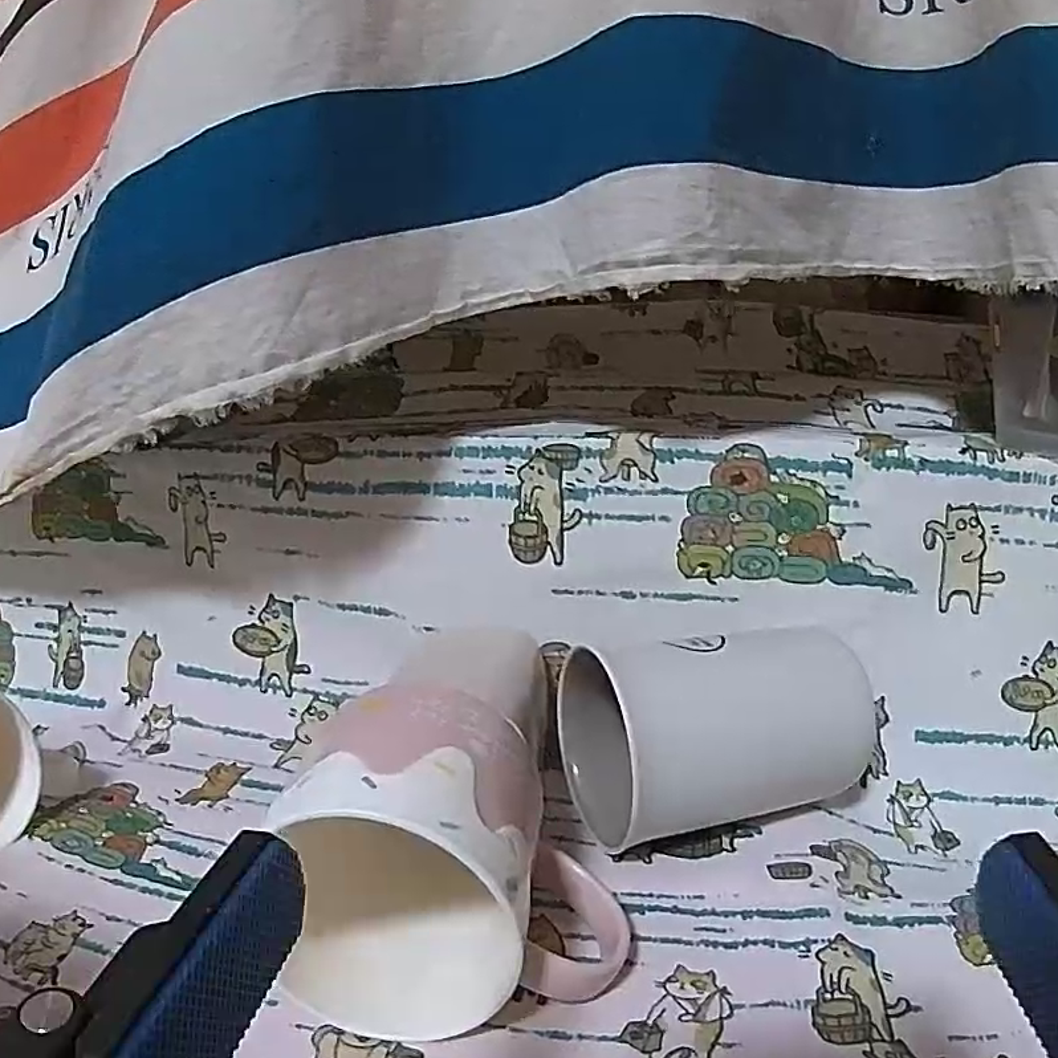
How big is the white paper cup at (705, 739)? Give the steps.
Actual span: about 13.3 cm
Edges: (561, 752), (875, 725)
Span in the image = sqrt((875 - 561)^2 + (752 - 725)^2) = 315 px
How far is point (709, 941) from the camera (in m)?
0.260
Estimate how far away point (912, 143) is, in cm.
34.1
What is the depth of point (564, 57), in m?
0.283
